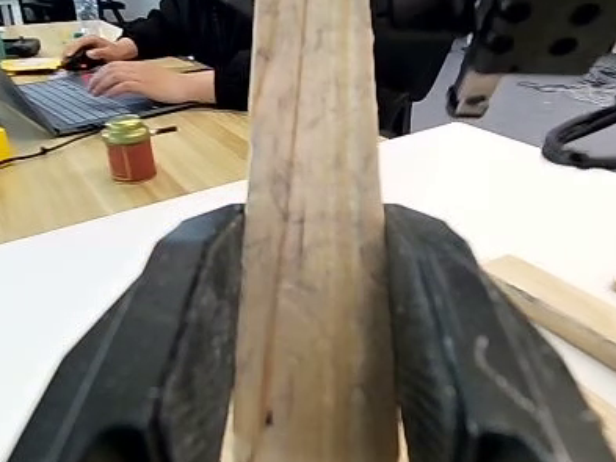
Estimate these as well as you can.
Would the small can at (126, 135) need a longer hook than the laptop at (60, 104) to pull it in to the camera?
no

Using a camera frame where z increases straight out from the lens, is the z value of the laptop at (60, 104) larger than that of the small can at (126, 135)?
yes

